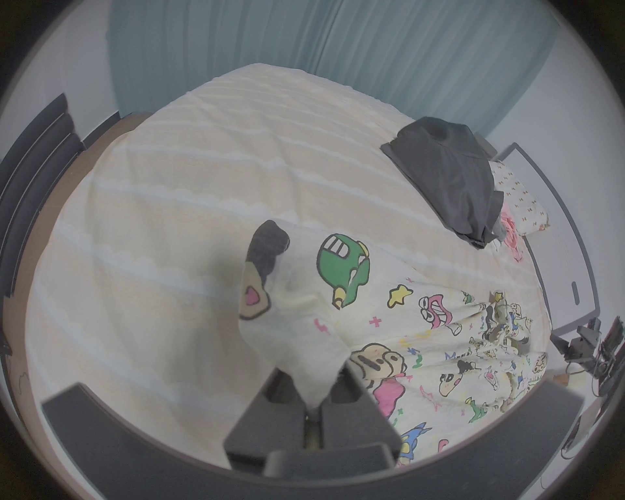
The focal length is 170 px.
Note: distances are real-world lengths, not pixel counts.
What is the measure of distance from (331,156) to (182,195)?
20.2cm

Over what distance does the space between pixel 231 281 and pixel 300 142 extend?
22.3cm

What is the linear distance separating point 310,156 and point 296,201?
9.5 centimetres

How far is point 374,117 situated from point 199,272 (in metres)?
0.601

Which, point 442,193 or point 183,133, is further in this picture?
point 442,193

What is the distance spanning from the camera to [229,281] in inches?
4.57

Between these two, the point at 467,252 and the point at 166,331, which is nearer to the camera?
the point at 166,331

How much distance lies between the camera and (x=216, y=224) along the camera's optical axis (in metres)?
0.133

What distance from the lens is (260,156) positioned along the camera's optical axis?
189 mm

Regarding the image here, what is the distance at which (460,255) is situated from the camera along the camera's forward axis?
0.227 m

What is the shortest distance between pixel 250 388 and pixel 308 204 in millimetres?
165

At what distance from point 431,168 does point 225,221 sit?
1.099ft

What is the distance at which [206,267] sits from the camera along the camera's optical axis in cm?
11.5

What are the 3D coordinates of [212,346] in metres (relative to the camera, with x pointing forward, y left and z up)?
(0.093, 0.066, -0.064)

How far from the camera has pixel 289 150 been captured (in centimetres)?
21.0

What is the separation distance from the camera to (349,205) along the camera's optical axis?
0.191 m

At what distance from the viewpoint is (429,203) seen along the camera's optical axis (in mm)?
263

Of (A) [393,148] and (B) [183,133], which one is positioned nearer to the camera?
(B) [183,133]

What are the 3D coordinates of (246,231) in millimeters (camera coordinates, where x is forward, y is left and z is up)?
(139, 56, 16)

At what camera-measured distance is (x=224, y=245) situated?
0.416 feet

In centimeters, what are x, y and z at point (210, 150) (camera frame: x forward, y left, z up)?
(17.3, 12.6, 12.4)

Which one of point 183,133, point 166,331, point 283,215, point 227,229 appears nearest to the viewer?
point 166,331

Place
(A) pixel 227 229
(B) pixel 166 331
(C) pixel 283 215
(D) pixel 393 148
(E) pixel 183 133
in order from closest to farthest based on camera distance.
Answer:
(B) pixel 166 331, (A) pixel 227 229, (C) pixel 283 215, (E) pixel 183 133, (D) pixel 393 148
